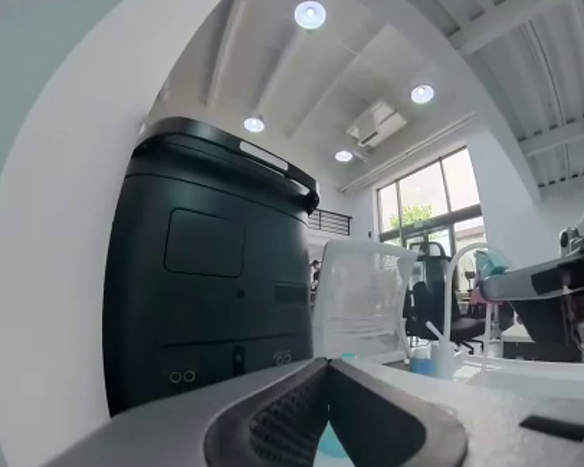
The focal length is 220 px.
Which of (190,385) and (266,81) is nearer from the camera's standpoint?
(190,385)

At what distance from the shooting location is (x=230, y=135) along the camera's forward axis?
1.416 ft

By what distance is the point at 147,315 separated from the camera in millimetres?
335

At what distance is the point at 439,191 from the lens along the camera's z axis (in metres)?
4.659

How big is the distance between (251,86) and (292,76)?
3.310ft

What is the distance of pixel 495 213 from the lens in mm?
3200

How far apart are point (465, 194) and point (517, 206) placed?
1304 mm

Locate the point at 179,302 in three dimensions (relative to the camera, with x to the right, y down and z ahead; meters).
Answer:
(-0.209, 0.122, 0.369)

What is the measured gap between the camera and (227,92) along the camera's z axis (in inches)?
189.39

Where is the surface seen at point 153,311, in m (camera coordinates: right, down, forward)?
(-0.248, 0.130, 0.342)

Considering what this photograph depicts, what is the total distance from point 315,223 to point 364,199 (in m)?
1.730

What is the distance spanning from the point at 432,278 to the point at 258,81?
525.1 cm

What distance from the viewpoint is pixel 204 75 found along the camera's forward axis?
4375 millimetres

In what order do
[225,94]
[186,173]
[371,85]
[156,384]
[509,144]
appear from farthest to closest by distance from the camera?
[225,94] → [371,85] → [509,144] → [186,173] → [156,384]

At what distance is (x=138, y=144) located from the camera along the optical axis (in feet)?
1.259

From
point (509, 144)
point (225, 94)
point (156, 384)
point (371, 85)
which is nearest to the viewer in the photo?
point (156, 384)

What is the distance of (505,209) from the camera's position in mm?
3020

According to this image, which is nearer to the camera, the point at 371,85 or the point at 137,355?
the point at 137,355

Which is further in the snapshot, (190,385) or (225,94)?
(225,94)

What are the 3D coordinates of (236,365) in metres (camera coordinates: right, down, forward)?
(-0.121, 0.270, 0.400)

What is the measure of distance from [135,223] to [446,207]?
572.2 cm

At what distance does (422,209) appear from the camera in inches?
198.31

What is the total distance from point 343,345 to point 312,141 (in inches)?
243.45
